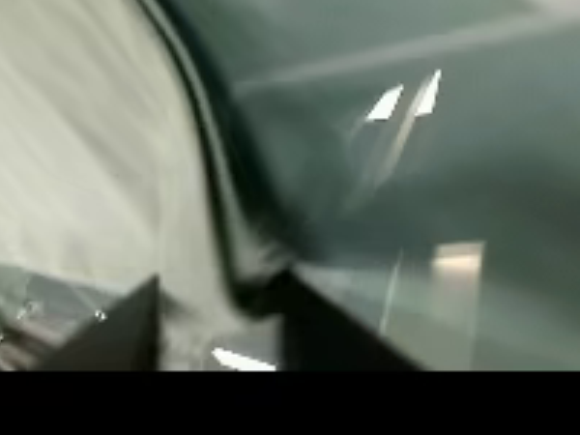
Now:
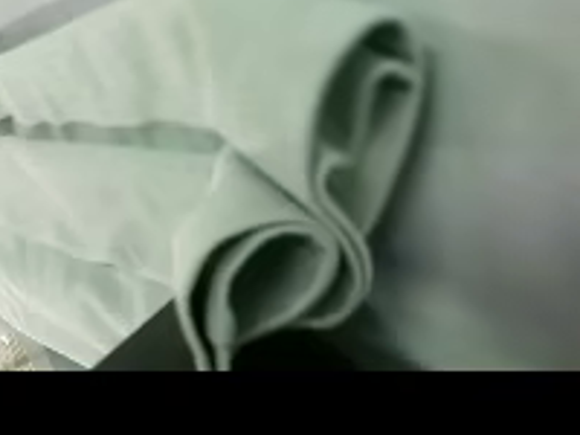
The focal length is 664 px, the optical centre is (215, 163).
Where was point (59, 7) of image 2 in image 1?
out of view
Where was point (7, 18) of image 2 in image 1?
out of view
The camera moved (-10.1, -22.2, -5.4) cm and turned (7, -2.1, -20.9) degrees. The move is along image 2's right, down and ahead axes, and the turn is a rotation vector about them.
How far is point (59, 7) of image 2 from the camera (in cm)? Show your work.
Same point in image 1: out of view, so can't triangulate
Estimated depth ≈ 22.7 cm
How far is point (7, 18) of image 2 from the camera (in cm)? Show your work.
Same point in image 1: out of view, so can't triangulate
Estimated depth ≈ 26.6 cm
